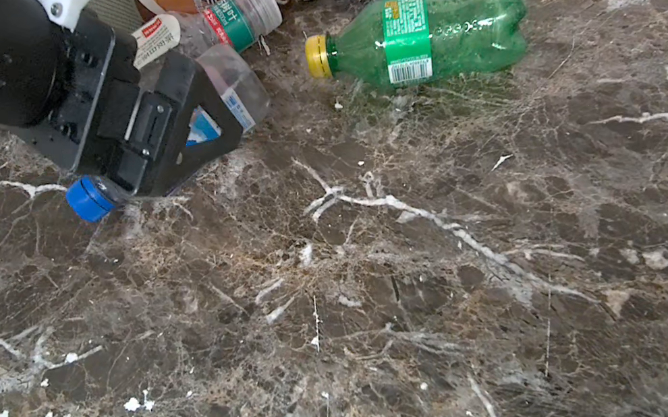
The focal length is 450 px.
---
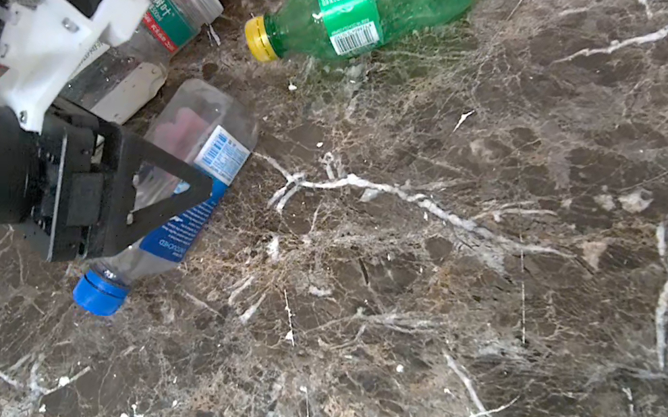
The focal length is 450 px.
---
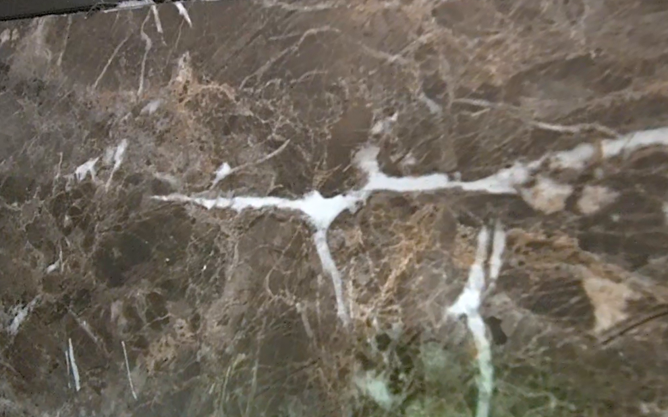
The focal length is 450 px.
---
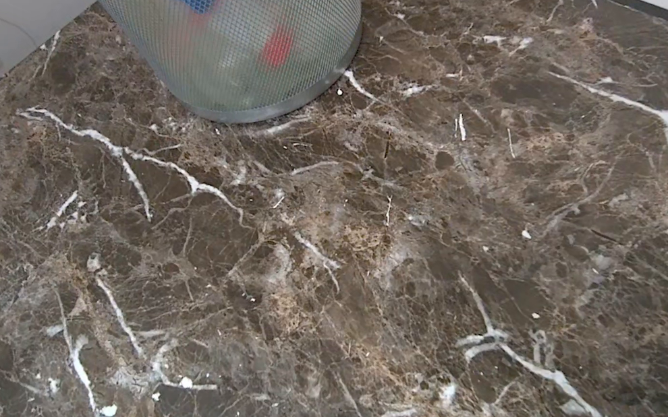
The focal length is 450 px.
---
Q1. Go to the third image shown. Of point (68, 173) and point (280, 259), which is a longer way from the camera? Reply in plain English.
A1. It's point (68, 173).

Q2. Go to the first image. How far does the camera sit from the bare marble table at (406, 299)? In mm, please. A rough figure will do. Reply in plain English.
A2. Close to 292 mm.

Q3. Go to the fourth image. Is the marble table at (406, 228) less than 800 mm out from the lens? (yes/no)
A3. yes

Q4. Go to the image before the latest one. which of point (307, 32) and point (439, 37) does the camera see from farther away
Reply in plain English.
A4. point (307, 32)

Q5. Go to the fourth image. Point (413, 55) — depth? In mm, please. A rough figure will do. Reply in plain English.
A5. The camera is 427 mm from point (413, 55).

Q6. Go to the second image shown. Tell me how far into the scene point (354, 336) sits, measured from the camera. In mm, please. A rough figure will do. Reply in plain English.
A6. Roughly 276 mm.

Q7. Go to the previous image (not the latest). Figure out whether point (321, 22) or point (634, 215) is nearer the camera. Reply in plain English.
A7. Closer: point (634, 215)

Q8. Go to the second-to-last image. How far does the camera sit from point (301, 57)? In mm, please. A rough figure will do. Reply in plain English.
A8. It's about 203 mm away.

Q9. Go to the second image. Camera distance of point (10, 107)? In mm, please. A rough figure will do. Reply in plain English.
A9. 232 mm or so.

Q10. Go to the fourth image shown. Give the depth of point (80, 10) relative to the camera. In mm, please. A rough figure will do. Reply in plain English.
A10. I'd say 631 mm.

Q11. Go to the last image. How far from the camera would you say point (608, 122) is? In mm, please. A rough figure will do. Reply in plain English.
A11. About 352 mm from the camera.

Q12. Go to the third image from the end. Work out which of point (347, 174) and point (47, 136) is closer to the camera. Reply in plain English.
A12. Going with point (47, 136).

